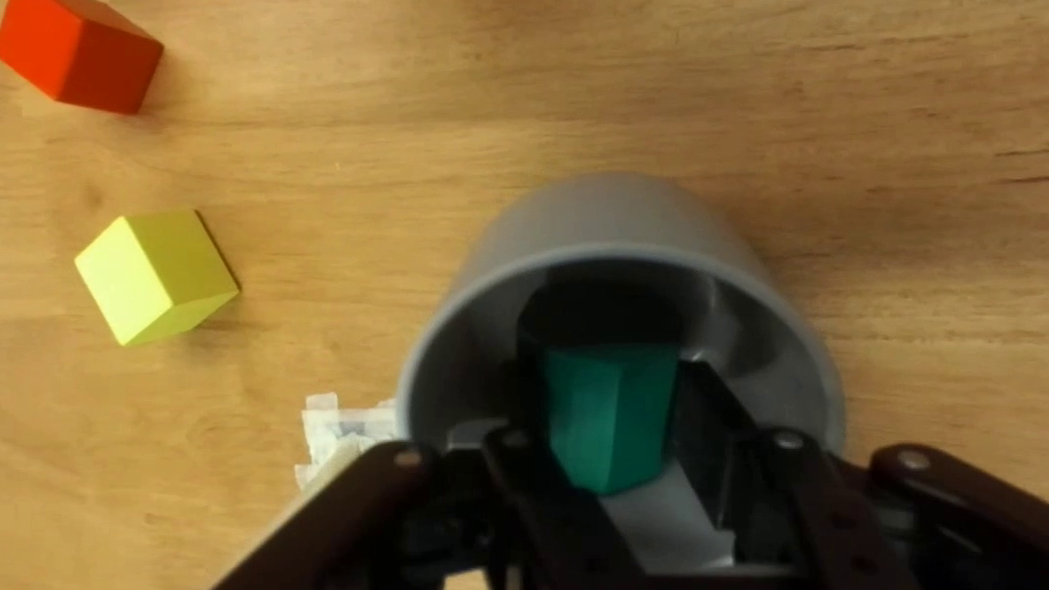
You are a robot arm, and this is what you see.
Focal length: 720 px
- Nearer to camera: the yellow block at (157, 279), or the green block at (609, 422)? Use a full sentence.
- Of the yellow block at (157, 279) and the green block at (609, 422), the camera is closer to the green block.
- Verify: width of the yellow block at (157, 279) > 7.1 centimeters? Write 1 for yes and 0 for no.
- 0
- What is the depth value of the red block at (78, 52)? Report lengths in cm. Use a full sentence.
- The distance from the camera to the red block at (78, 52) is 22.5 centimeters.
